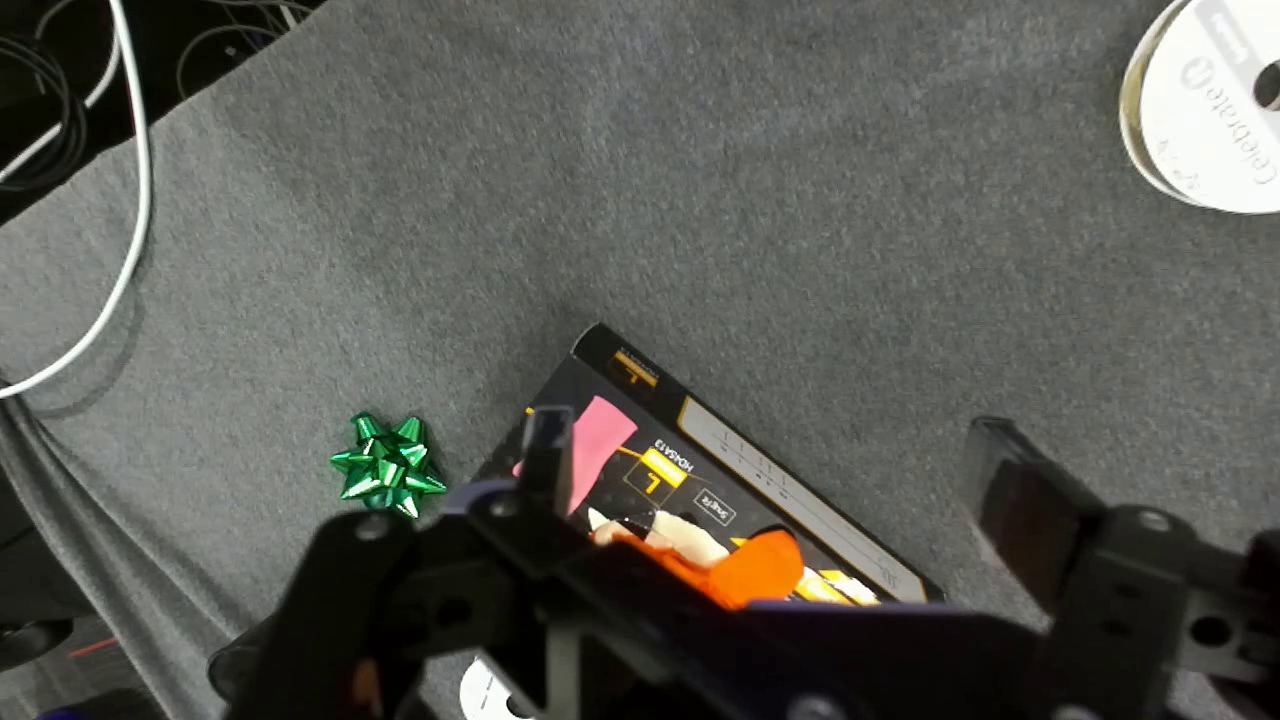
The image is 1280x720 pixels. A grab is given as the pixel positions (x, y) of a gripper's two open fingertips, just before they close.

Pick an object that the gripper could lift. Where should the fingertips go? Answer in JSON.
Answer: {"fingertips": [[394, 396], [398, 512]]}

